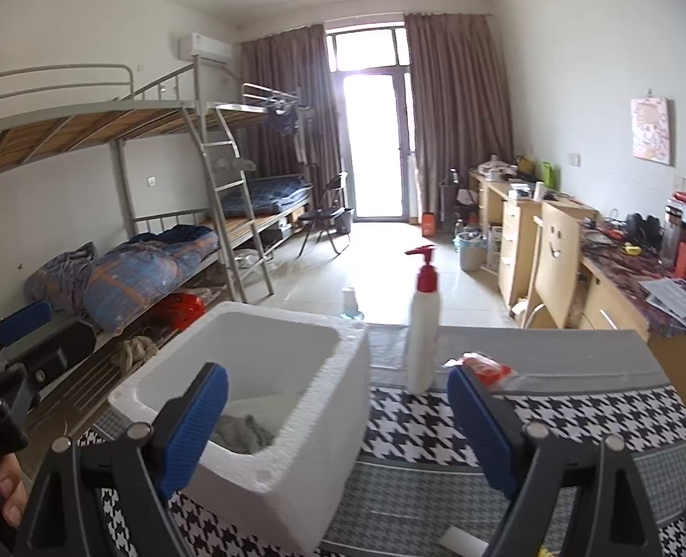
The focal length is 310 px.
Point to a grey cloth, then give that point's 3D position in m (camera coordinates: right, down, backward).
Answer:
(241, 434), at (-0.095, 0.146, -0.253)

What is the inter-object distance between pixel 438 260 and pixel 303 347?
2.61m

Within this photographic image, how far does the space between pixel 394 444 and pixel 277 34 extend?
4457 millimetres

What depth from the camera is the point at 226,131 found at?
190.7 centimetres

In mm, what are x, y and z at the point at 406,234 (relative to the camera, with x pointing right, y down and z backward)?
(719, -503, -3459)

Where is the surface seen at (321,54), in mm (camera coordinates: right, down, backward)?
(-246, -2764, -3086)

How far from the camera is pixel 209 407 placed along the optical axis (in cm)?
9.3

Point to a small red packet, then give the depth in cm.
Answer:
(488,368), 38.1 cm

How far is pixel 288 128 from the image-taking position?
108.44 inches

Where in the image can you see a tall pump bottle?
(423, 323)

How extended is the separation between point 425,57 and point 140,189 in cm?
335.1

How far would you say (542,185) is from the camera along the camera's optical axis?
1507 millimetres

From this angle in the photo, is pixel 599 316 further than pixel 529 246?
No

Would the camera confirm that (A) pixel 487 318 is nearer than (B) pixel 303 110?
Yes

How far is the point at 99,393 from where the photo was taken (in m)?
1.20

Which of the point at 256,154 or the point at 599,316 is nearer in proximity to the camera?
the point at 599,316

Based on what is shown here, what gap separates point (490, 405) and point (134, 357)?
185.6 cm

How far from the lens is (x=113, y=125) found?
4.648 feet

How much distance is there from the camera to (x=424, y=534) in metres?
0.21

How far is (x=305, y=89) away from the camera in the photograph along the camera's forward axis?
3310 mm
